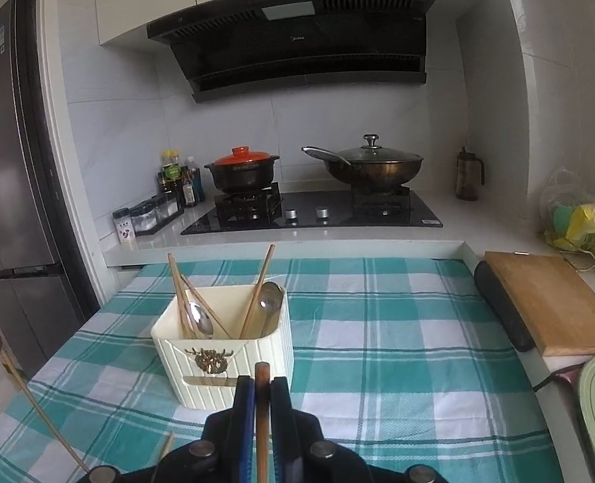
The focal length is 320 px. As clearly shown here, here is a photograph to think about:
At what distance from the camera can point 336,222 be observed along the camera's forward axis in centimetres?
88.5

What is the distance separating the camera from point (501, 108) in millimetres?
809

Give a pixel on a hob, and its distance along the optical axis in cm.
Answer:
(313,214), 97.9 cm

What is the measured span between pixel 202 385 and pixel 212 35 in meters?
1.10

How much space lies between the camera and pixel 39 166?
2.396 feet

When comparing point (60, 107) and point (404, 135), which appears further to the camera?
point (404, 135)

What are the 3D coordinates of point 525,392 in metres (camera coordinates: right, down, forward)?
(0.339, 0.194, 0.342)

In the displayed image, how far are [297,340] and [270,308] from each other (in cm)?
11.0

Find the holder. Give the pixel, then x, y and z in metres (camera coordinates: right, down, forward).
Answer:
[181,372], at (-0.143, 0.160, 0.358)

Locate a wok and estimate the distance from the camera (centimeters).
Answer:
(371,165), 87.0 centimeters

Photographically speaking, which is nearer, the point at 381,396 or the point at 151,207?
the point at 381,396

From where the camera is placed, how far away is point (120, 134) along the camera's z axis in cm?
99.8

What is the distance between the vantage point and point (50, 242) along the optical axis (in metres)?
0.84

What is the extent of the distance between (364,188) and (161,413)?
2.642 ft

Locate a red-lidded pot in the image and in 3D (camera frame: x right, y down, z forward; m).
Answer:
(242, 170), at (-0.168, -0.227, 0.994)

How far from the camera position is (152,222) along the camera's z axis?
102.4cm

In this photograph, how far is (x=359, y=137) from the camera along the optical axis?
4.042 ft

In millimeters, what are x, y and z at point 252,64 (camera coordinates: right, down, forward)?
(-141, -660, 1053)

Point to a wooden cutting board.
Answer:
[549, 298]

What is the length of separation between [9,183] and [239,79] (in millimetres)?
926

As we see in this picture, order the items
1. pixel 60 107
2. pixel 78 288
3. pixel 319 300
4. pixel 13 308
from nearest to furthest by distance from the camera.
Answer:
pixel 319 300
pixel 60 107
pixel 78 288
pixel 13 308

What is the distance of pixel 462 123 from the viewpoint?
1131 mm
